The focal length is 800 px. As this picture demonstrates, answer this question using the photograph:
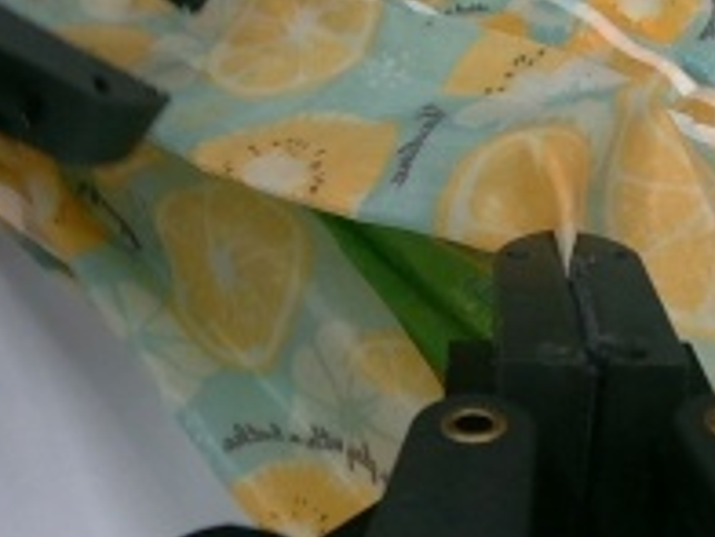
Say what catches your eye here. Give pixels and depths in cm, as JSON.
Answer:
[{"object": "bag", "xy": [578, 202], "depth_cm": 13.2}]

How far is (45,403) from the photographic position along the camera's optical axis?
0.23 m

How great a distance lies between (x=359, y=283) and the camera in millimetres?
187

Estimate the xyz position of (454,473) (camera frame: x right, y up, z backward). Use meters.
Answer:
(0.008, -0.017, -0.066)

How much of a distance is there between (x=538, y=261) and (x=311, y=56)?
3.67 inches

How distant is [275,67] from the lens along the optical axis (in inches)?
7.11

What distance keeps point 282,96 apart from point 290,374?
6.4 cm

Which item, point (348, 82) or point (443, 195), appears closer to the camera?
point (443, 195)

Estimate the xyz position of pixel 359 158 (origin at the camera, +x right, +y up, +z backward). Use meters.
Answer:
(0.001, 0.022, -0.158)

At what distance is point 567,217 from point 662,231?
0.100 feet

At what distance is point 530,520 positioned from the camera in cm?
6.0

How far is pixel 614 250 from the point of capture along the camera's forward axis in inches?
4.39

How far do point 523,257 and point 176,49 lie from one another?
120mm

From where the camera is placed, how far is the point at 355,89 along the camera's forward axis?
0.17 metres

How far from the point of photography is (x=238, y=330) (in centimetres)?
20.2

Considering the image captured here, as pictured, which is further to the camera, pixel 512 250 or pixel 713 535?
pixel 512 250

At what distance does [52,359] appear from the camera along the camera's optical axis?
0.23 m

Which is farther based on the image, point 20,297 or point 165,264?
point 20,297
